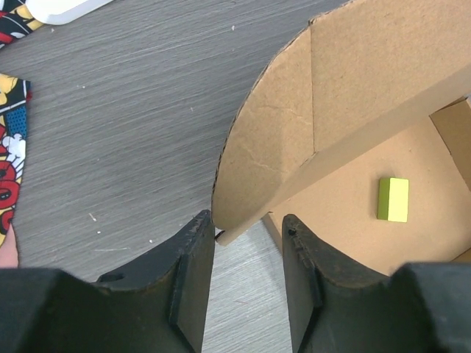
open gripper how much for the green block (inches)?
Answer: 1.3 inches
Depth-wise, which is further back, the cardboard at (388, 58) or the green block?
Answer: the green block
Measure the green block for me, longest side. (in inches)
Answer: 2.0 inches
